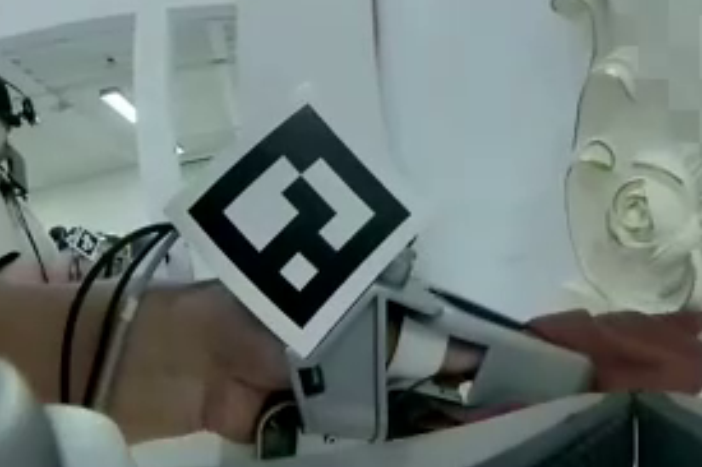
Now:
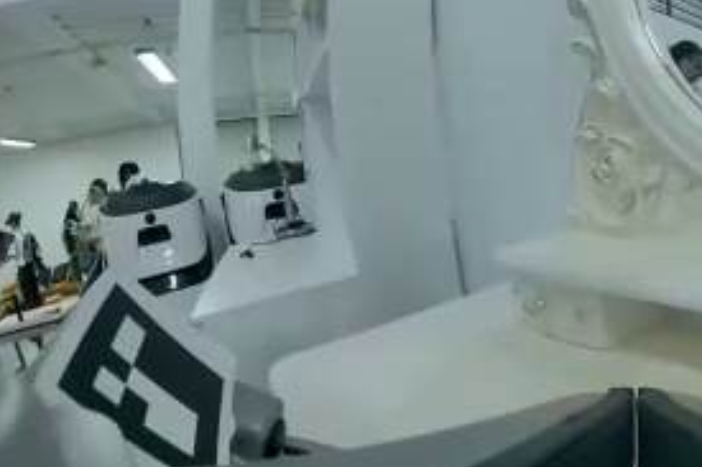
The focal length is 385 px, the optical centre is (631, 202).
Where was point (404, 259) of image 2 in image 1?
hidden
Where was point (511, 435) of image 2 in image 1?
on the gripper
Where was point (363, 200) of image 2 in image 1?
hidden
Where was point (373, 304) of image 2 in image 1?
hidden
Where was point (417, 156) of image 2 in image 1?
hidden
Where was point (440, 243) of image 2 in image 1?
hidden
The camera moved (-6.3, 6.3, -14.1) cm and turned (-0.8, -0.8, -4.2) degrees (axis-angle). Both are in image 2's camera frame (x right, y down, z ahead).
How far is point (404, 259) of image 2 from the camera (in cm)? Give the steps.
Match in image 1: hidden, so can't triangulate
Estimated depth: about 70.9 cm
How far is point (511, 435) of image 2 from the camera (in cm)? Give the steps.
Match in image 1: it moves with the camera, so can't triangulate
Estimated depth: about 7.7 cm
